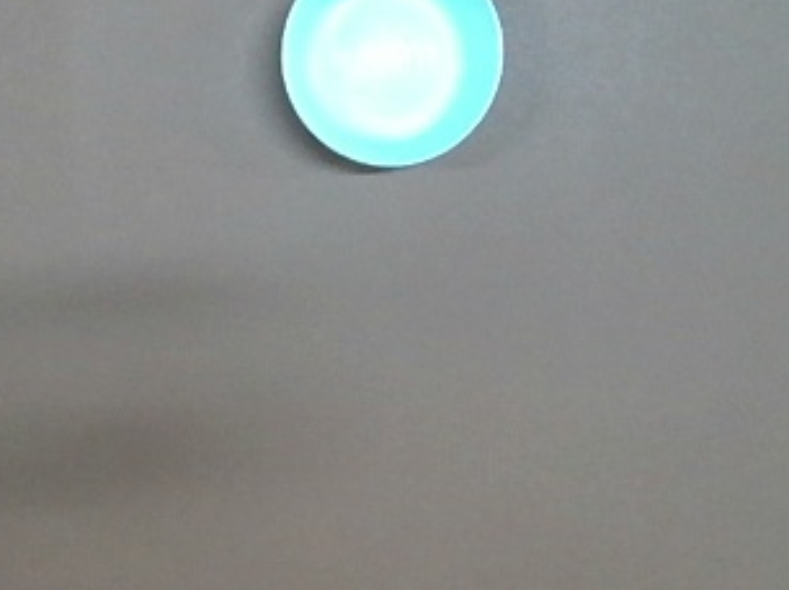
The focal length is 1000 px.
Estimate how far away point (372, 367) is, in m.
0.610
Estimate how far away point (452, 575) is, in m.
0.630
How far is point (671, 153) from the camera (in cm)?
58.6
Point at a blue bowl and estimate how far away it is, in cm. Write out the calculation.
Position in the image: (390, 52)
Edge pixels: (282, 54), (501, 54)
Size in pixels = 501 - 282 = 219 px
Real size ≈ 12.3 cm
Distance from the camera = focal length * real size / size in pixels = 1000 * 12.3 / 219 = 56.2 cm
